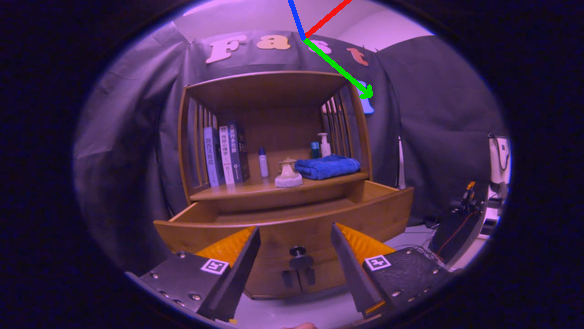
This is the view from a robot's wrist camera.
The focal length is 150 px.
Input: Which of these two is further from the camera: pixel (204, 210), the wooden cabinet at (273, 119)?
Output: the wooden cabinet at (273, 119)
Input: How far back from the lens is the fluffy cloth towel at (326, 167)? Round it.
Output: 0.42 meters
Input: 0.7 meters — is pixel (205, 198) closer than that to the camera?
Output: yes
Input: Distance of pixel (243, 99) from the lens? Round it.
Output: 0.52 meters
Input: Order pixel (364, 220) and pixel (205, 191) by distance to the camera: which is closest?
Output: pixel (364, 220)
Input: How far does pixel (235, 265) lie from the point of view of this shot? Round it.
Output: 0.07 meters
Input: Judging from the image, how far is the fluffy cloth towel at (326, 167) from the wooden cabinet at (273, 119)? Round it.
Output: 0.44 meters
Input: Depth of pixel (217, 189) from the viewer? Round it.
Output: 0.43 meters
